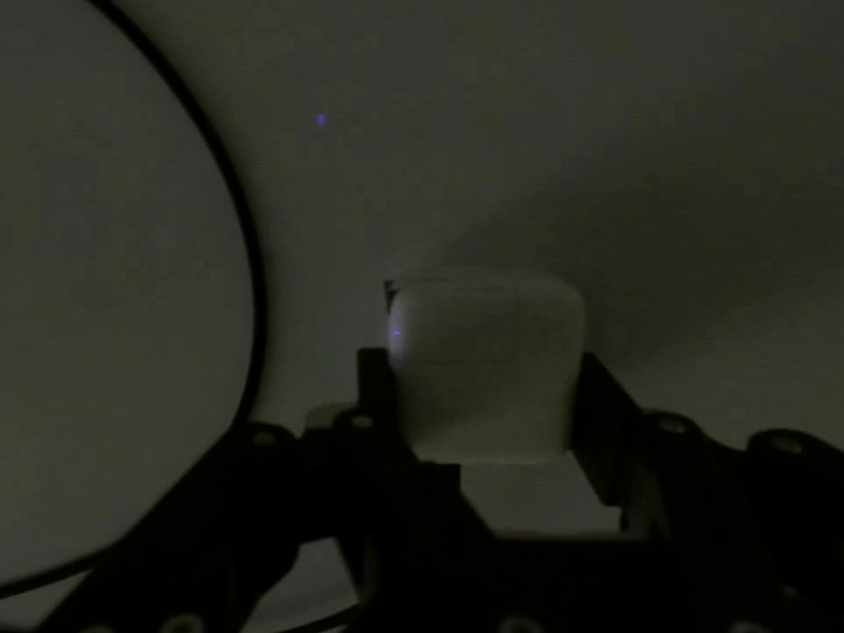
please estimate depth for the white plug -> 14.9cm
How far should the jaws open to grab the white plug? -> 4.4cm
